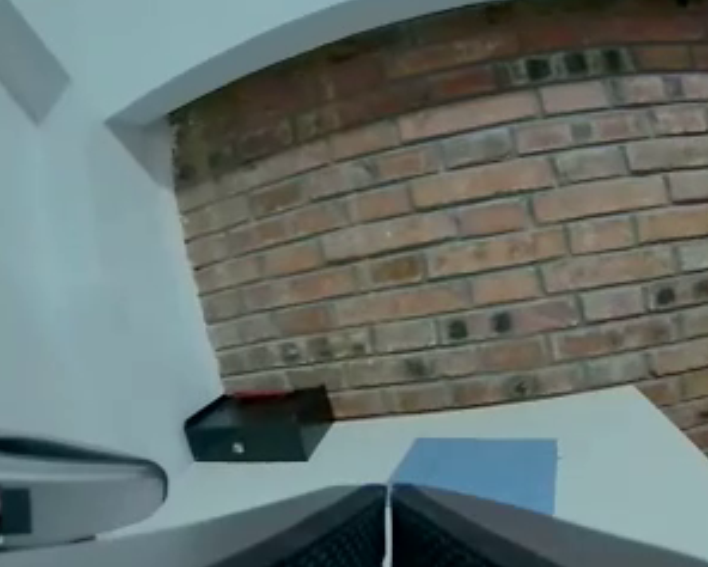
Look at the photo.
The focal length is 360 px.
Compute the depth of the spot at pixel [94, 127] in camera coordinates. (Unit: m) I'd estimate 0.582 m.
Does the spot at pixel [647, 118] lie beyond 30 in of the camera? no
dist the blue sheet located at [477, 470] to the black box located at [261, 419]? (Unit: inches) Close to 14.2 in.
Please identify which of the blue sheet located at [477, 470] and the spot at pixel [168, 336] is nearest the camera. It looks like the blue sheet located at [477, 470] is nearer.
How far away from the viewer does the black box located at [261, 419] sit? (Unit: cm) Roughly 58.5 cm.
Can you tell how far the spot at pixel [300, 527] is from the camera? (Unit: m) About 0.073 m from the camera.
